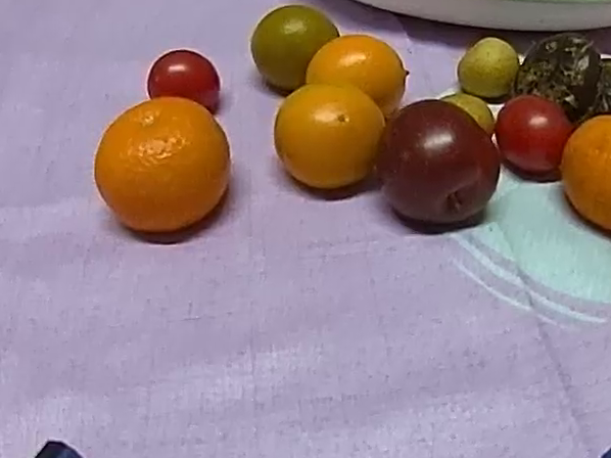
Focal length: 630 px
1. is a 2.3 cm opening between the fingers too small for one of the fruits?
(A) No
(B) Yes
(B) Yes
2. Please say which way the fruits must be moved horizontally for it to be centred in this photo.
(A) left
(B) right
(A) left
